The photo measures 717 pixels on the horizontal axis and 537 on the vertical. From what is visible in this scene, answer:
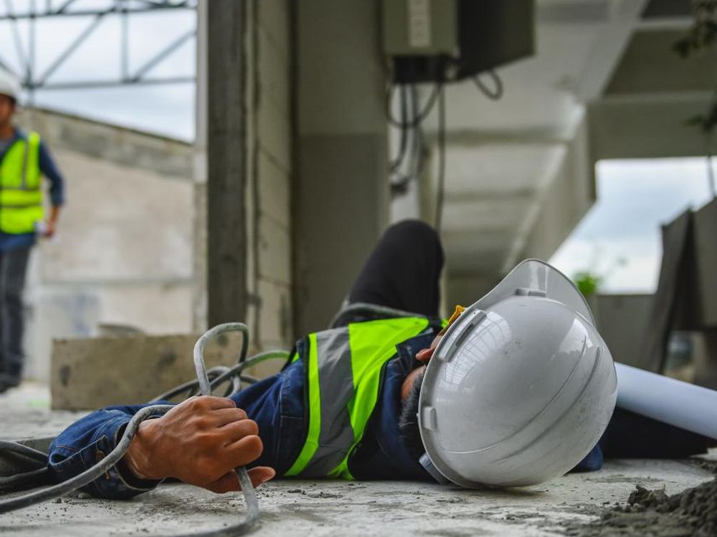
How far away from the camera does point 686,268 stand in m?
5.69

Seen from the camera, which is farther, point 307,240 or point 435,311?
point 307,240

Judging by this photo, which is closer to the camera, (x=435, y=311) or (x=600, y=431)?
(x=600, y=431)

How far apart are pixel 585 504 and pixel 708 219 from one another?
3987 millimetres

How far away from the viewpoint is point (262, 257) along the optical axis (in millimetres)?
3945

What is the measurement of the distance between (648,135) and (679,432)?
350 inches

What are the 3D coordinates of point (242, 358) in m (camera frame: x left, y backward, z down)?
(0.31, -2.15, 0.24)

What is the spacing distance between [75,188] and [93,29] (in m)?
4.31

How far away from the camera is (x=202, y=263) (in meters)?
4.20

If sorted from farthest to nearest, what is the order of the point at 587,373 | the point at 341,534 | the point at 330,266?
the point at 330,266 → the point at 587,373 → the point at 341,534

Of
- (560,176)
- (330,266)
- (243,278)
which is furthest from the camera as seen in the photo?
(560,176)

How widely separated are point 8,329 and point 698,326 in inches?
176

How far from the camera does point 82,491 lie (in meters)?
1.63

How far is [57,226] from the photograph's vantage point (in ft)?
43.4

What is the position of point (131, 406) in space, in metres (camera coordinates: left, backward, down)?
(0.50, -1.80, 0.31)

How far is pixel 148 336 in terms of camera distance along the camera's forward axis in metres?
3.48

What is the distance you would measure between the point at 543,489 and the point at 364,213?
302 cm

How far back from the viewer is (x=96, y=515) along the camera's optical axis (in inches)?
55.0

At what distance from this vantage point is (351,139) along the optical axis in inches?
185

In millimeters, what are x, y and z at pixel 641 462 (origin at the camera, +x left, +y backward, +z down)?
(-740, -2187, 508)

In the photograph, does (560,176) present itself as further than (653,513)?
Yes

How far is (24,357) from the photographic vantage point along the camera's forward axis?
16.0ft

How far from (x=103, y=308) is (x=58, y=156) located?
2556 mm
